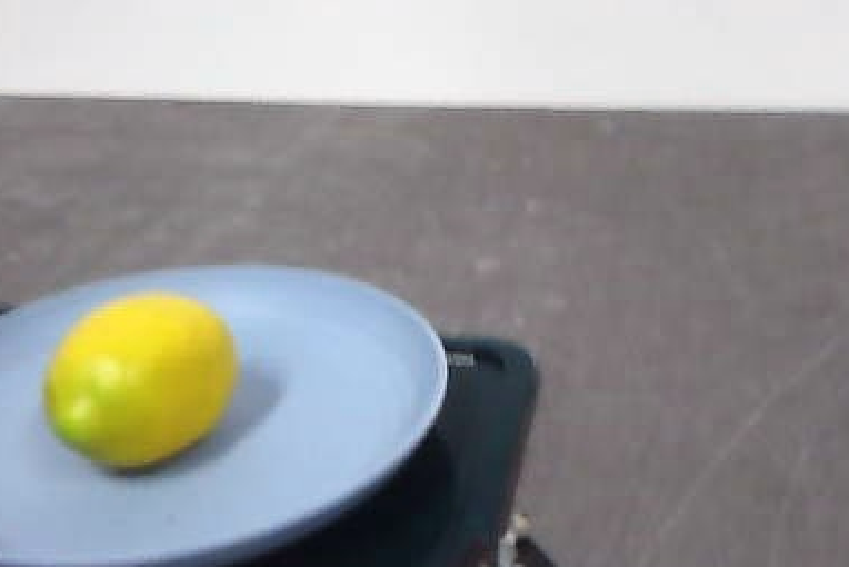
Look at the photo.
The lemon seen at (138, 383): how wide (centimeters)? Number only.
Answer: 6.8
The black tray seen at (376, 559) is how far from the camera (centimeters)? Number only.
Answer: 31.8
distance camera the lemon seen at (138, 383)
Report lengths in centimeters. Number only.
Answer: 32.7
